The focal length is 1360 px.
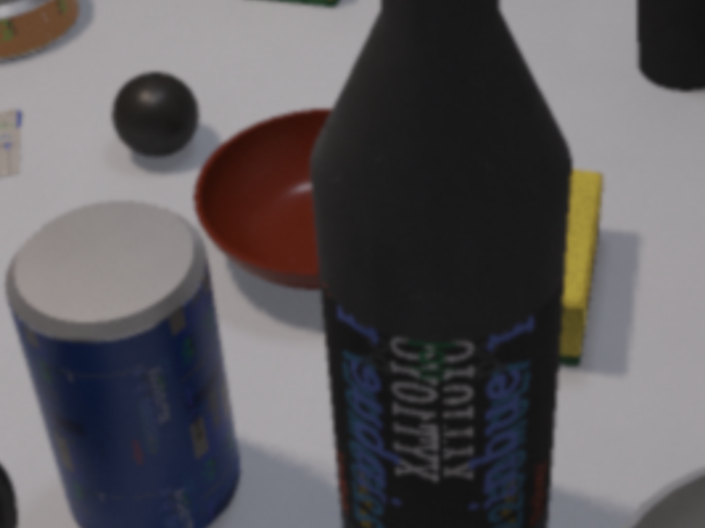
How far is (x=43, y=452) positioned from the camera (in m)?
0.565

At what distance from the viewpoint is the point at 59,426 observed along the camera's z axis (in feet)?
1.587

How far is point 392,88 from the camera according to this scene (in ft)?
1.163

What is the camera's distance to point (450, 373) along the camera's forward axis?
40.0cm

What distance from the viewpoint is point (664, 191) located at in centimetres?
65.6

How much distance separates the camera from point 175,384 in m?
0.470
